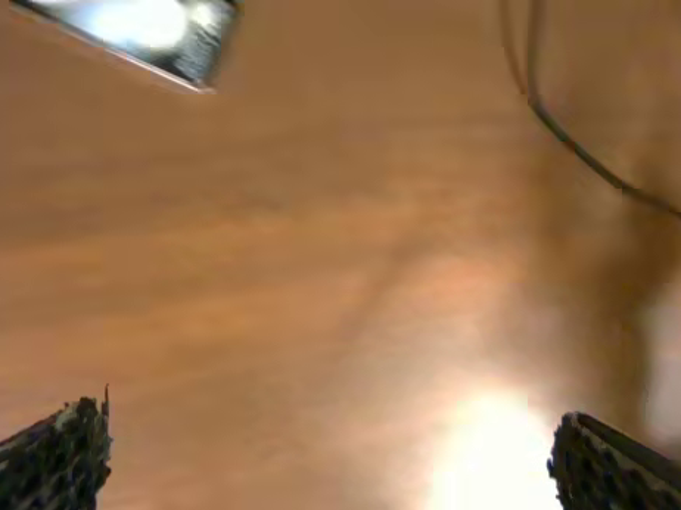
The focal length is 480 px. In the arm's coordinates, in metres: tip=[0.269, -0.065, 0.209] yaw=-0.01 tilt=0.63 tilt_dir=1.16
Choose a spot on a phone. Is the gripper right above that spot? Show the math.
Phone: at (167, 34)
Spot straight below the gripper: (243, 356)
Offset right in the picture ≈ -0.056 m
Offset up in the picture ≈ 0.207 m
Picture right, in the arm's axes = (cos(yaw), sin(yaw)) = (cos(-0.01), sin(-0.01)) = (1.000, -0.010)
Picture up, in the arm's axes = (-sin(yaw), cos(yaw)) = (0.010, 1.000)
Move = offset right · picture right + offset up · picture up = -0.056 · (1.000, -0.010) + 0.207 · (0.010, 1.000) = (-0.054, 0.208) m
Goal = tip + move = (0.269, -0.065) + (-0.054, 0.208) = (0.215, 0.143) m
Distance to move = √((-0.054)² + 0.208²) = 0.215 m
Lined up (within 0.02 m)? 0.215 ≥ 0.02, so no
